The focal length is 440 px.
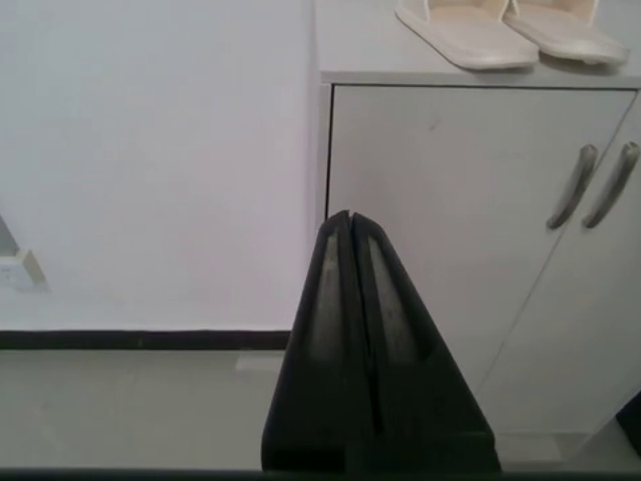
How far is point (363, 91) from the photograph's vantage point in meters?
0.28

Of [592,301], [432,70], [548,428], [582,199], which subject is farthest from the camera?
[548,428]

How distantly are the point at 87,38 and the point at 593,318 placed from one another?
61.8 centimetres

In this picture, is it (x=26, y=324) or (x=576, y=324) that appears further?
(x=26, y=324)

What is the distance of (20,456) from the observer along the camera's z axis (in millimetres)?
660

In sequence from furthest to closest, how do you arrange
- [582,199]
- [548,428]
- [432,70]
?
[548,428] > [582,199] > [432,70]

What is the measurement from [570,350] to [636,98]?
300 millimetres

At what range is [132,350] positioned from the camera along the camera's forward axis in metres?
0.79

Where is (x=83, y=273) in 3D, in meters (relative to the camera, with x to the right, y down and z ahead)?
(-0.375, 0.052, 0.672)

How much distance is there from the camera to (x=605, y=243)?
38.2 centimetres

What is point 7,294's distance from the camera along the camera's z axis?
2.279 feet

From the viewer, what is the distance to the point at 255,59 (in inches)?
19.36

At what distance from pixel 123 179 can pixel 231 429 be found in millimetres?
434

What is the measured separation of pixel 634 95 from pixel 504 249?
14.5 cm

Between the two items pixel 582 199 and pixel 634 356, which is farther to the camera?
pixel 634 356

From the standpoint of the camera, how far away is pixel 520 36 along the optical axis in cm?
29.4

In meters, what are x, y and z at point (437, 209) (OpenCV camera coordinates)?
(0.091, -0.025, 0.344)

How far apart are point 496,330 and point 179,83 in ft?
1.47

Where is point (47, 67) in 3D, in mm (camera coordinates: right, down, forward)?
(-309, -195, 481)

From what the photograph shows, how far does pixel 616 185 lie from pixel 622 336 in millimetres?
232

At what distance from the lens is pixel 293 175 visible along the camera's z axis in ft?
1.91

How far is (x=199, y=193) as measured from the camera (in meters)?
0.59
